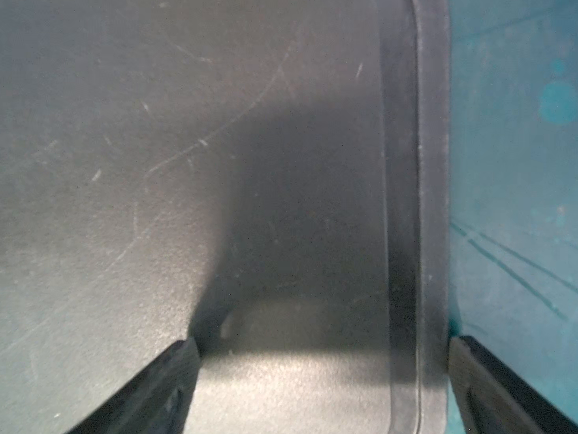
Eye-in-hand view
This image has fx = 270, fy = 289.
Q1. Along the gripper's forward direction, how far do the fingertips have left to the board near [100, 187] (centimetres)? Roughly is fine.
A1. Something like 2 cm.

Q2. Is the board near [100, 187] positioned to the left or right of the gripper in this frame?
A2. Left.

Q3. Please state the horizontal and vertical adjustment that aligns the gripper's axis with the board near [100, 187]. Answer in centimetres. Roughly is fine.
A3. It's 7 cm left and 5 cm up.

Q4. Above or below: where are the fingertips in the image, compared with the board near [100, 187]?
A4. The fingertips appear below the board near [100, 187] in the image.

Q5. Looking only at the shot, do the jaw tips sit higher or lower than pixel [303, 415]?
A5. The jaw tips are higher in the shot.

